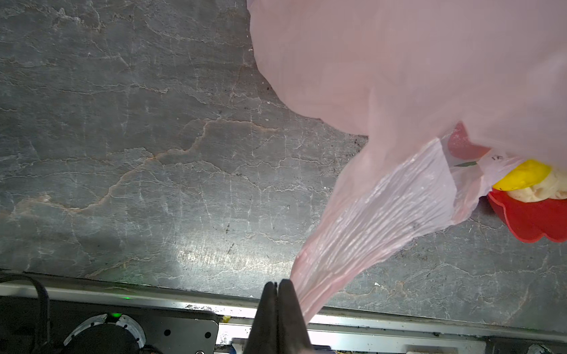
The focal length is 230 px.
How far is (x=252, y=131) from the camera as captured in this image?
0.844 feet

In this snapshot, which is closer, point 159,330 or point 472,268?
point 159,330

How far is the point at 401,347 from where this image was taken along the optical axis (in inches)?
12.71

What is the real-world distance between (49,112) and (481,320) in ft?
1.992

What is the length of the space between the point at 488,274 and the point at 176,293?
0.449 meters

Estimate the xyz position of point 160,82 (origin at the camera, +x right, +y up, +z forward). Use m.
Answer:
(-0.129, 0.092, 0.230)

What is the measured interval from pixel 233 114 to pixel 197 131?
0.142ft

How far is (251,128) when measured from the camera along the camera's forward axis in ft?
0.843

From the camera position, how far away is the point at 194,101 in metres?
0.240

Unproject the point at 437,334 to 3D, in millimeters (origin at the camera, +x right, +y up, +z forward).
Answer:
(225, -215, 344)

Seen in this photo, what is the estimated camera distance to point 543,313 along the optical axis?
15.79 inches

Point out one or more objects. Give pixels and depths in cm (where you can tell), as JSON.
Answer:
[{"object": "beige lumpy fruit", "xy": [561, 188]}, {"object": "bag", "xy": [375, 214]}, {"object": "yellow fruit", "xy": [522, 178], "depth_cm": 27.4}, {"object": "red flower-shaped plate", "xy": [550, 221]}]

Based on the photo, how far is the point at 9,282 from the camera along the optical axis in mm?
202

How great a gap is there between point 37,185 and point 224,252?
0.184 m

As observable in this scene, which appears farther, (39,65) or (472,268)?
(472,268)

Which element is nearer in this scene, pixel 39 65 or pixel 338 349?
pixel 39 65

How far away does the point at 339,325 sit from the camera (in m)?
0.300

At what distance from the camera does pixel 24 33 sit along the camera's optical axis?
0.199m
